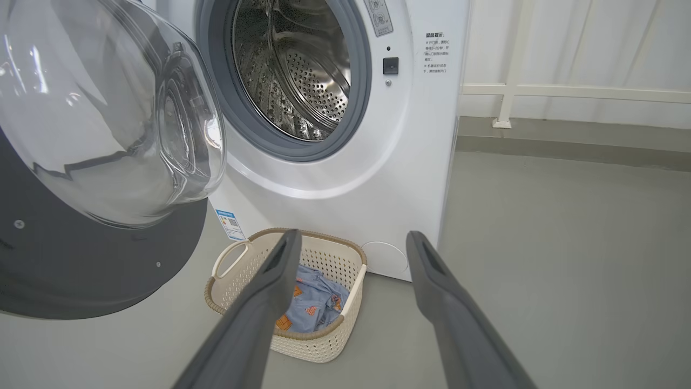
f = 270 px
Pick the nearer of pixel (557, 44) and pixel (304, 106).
Pixel (304, 106).
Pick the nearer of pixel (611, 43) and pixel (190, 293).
Pixel (190, 293).
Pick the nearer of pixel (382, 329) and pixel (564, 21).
Pixel (382, 329).
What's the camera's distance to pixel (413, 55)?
0.330 metres.
